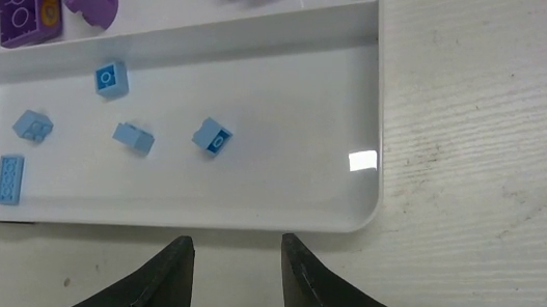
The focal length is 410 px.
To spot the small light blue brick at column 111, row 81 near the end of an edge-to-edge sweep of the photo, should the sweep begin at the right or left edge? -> Right.
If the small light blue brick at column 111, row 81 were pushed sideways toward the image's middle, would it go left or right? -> Right.
